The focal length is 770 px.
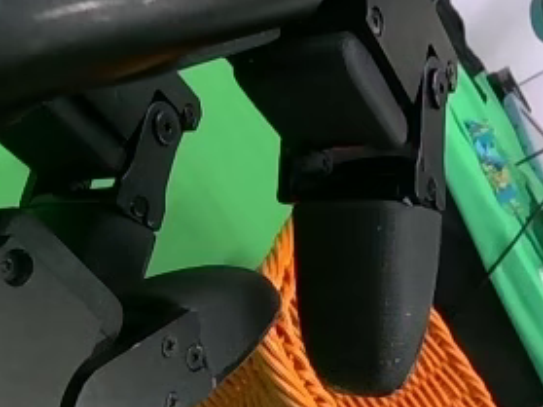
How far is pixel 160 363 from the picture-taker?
0.349ft

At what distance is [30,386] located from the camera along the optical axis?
0.087 metres

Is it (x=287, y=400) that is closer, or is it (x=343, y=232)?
(x=343, y=232)

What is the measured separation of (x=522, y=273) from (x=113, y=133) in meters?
0.815

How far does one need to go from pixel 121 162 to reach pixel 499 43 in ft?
5.963

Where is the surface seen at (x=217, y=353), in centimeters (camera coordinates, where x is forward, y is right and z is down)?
(12.0, -0.8, 2.3)

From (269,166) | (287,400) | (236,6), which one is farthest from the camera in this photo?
(269,166)

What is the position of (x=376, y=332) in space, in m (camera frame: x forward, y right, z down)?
(0.122, 0.017, 0.021)

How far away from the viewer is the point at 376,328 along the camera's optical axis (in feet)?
0.399

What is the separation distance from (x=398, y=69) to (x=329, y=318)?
43mm

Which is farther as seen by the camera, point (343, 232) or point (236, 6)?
point (343, 232)

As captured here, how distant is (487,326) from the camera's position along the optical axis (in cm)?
89.0

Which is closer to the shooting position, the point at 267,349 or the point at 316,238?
the point at 316,238

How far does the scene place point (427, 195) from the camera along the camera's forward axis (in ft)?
0.412

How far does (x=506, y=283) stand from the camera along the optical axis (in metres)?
0.872

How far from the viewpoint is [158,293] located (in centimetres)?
11.9

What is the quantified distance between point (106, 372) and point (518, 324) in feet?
2.783

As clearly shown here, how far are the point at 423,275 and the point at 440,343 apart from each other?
334mm

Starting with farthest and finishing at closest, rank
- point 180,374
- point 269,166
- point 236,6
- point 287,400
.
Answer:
point 269,166 → point 287,400 → point 180,374 → point 236,6

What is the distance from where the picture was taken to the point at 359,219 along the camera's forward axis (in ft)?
0.398

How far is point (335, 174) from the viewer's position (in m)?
0.128

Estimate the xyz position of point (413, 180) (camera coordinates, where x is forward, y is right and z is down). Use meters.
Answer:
(0.122, 0.023, -0.004)
